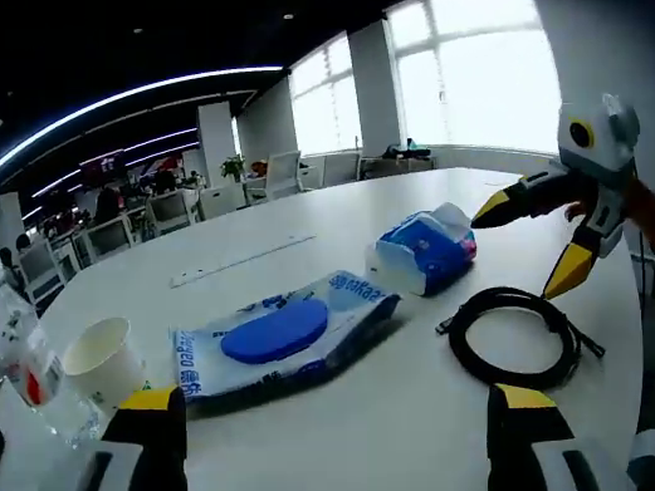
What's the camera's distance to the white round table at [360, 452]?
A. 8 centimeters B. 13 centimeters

B

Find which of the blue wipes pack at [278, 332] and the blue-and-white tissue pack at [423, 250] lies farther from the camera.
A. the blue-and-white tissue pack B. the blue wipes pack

A

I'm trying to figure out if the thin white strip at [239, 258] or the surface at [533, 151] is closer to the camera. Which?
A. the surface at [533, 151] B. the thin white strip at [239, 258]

B

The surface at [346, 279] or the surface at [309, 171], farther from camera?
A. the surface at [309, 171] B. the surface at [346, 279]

A

